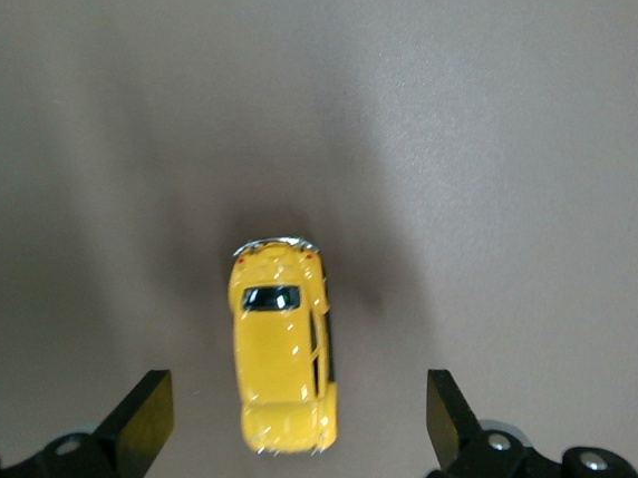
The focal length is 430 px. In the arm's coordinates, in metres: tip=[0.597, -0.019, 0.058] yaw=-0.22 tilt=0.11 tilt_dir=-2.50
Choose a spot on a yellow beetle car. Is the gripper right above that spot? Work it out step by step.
Yellow beetle car: at (283, 350)
Spot straight below the gripper: (309, 343)
Gap right in the image ≈ -0.012 m
Gap up in the image ≈ -0.003 m
Image right, in the arm's axes = (cos(yaw), sin(yaw)) = (cos(-0.22), sin(-0.22)) = (0.976, -0.218)
Image up, in the arm's axes = (-sin(yaw), cos(yaw)) = (0.218, 0.976)
Move = gap right · image right + gap up · image up = -0.012 · (0.976, -0.218) + (-0.003) · (0.218, 0.976) = (-0.012, 0.000) m
New position = tip + move = (0.597, -0.019) + (-0.012, 0.000) = (0.585, -0.019) m
Distance to move = √((-0.012)² + 0.000²) = 0.012 m
Lined up (within 0.02 m)? 0.012 < 0.02, so yes
